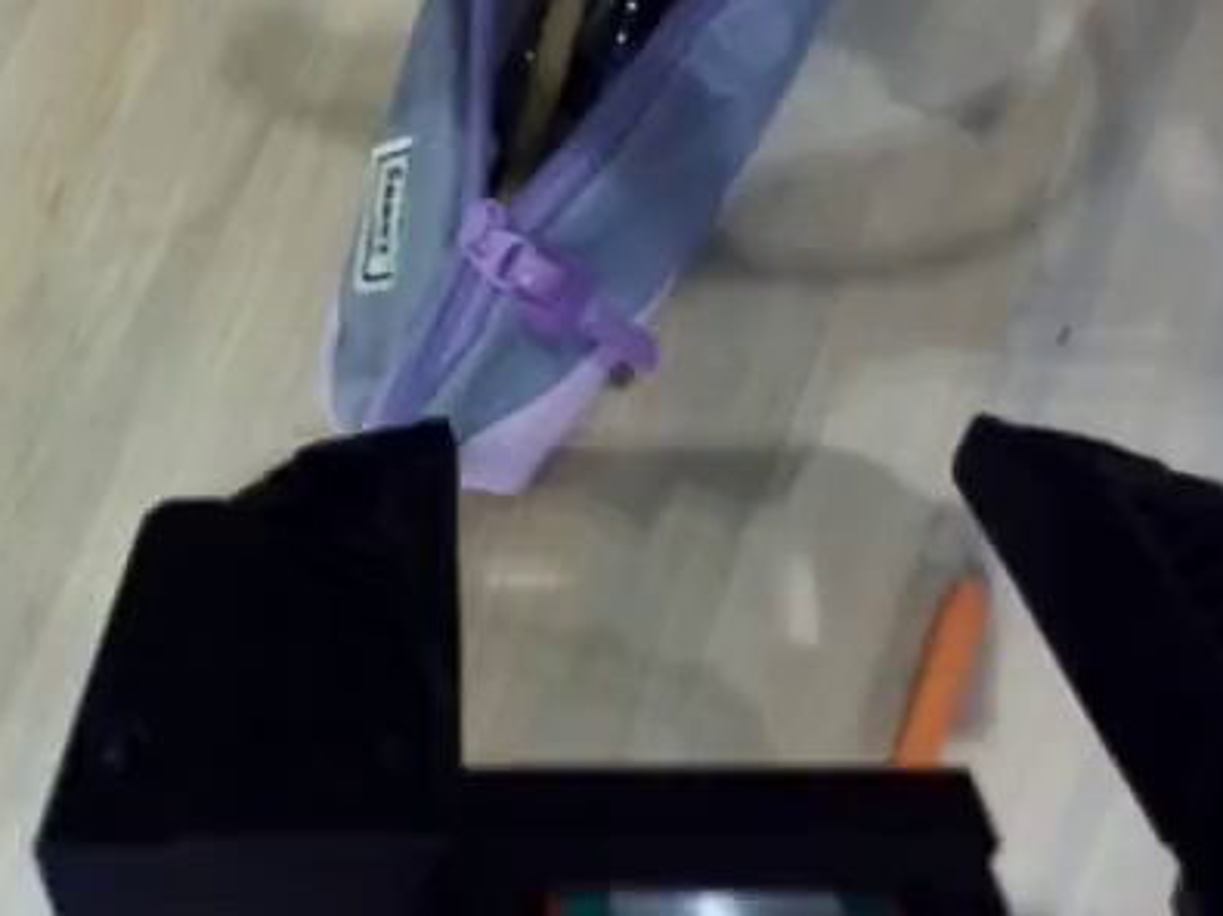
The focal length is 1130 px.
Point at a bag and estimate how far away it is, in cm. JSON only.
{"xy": [602, 146], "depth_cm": 25.1}
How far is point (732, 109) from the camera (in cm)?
26.5
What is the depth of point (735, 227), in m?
0.34
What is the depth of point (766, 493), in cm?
32.7
